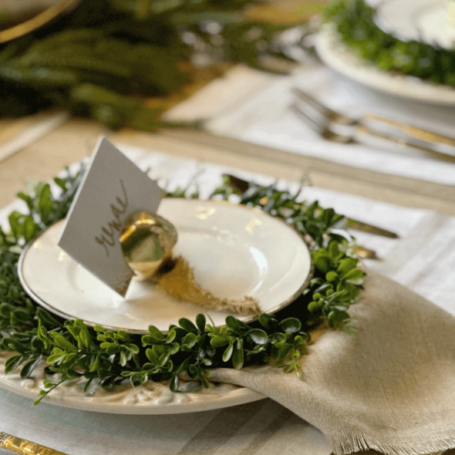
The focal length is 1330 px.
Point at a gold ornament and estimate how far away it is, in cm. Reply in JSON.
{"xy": [169, 269], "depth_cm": 91.7}
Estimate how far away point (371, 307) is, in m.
0.90
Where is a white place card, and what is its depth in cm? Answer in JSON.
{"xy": [107, 214], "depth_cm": 89.1}
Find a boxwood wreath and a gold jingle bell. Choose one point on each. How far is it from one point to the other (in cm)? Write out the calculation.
Boxwood wreath: at (149, 348), depth ≈ 83.3 cm
Gold jingle bell: at (147, 243), depth ≈ 89.6 cm
Difference across the image ≈ 6.5 cm
Depth difference = 89.6 - 83.3 = 6.3 cm
Total distance = √(difference across the image² + depth difference²) = √(6.5² + 6.3²) = 9.1 cm
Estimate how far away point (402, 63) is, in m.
1.28
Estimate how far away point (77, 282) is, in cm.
90.9
